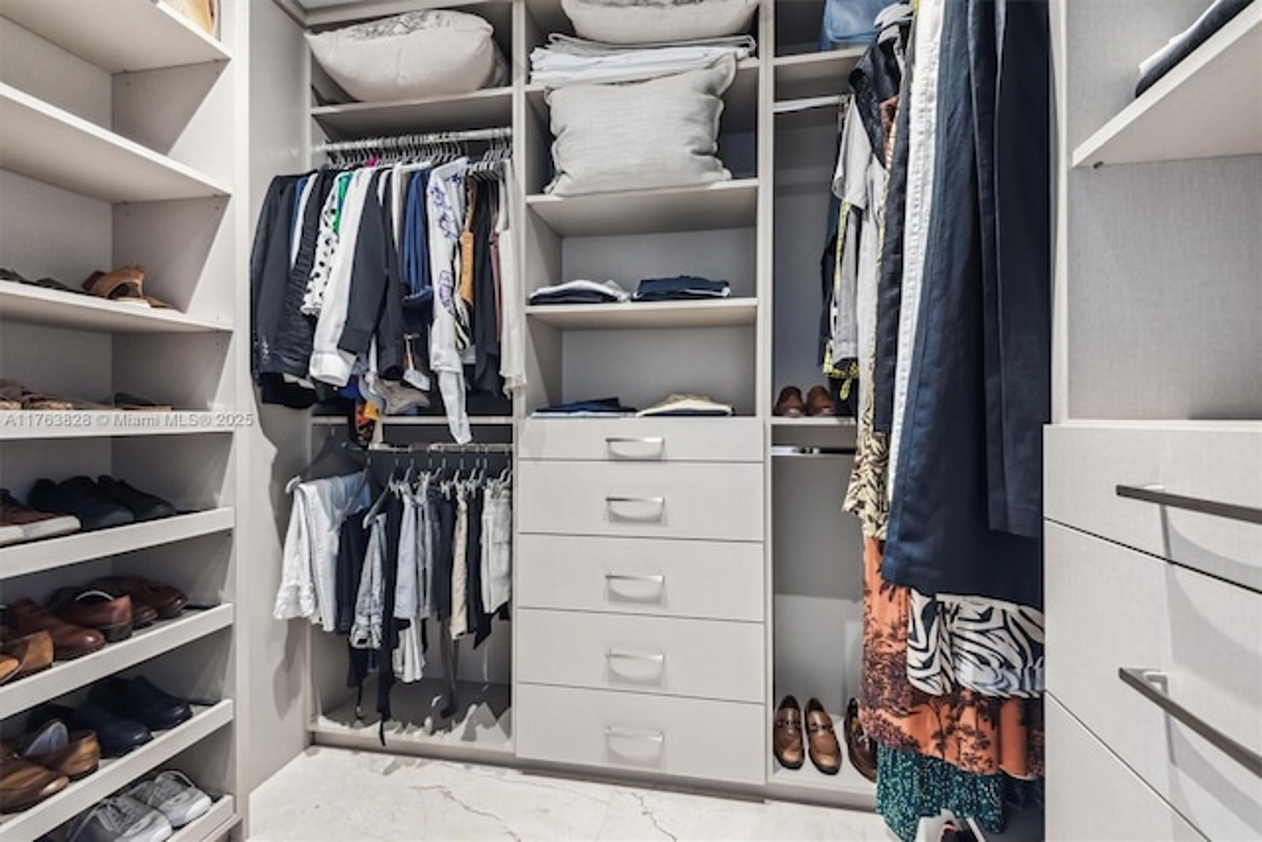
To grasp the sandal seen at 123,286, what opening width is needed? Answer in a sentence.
That'd be about 0.09 metres.
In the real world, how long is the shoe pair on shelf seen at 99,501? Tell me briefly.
About 0.35 metres, I think.
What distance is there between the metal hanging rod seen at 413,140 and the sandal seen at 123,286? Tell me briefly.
Close to 1.00 metres.
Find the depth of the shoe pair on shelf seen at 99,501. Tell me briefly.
1.70 metres or so.
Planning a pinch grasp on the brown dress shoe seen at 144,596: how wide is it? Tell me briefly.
About 0.12 metres, judging by the image.
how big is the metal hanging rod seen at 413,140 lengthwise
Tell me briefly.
close to 0.67 metres
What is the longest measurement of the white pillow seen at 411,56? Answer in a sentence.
It's about 0.58 metres long.
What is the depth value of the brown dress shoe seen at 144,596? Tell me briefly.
1.86 metres from the camera.
